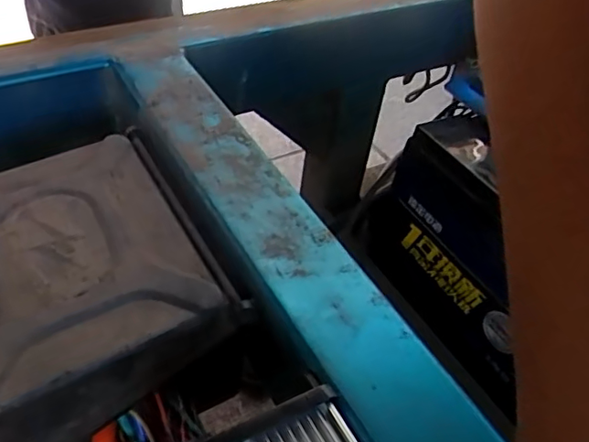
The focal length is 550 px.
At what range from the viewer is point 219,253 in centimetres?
27.0

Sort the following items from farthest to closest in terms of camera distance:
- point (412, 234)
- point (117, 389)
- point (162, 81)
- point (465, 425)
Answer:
point (412, 234) > point (162, 81) > point (117, 389) > point (465, 425)

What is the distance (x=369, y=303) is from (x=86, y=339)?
0.401ft

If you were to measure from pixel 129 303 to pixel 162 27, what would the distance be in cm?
24.5

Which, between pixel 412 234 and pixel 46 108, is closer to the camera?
pixel 46 108

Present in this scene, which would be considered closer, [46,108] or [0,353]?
[0,353]

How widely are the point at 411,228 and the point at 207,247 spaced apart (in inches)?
11.93

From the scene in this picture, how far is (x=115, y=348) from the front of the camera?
0.741 ft

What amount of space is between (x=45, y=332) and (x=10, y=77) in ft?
0.657

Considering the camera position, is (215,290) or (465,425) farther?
(215,290)

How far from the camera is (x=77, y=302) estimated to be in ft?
0.789

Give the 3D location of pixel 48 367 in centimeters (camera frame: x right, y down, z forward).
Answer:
(-10.0, 5.9, 21.8)

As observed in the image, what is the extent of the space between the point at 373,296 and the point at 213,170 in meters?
0.112

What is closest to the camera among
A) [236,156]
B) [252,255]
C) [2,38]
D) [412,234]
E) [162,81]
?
[252,255]

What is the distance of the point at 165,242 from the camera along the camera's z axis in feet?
0.894

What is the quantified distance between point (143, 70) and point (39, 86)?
0.234 ft

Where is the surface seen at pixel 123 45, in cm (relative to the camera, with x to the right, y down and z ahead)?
(-11.8, -12.1, 38.2)

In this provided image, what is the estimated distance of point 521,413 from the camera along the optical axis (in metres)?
0.161

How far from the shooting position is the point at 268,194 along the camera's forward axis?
0.952 feet

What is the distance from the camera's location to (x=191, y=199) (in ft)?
0.958

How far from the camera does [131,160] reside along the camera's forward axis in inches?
12.36

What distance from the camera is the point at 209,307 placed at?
0.239m

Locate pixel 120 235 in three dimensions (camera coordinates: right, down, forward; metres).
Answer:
(-0.086, 0.007, 0.270)
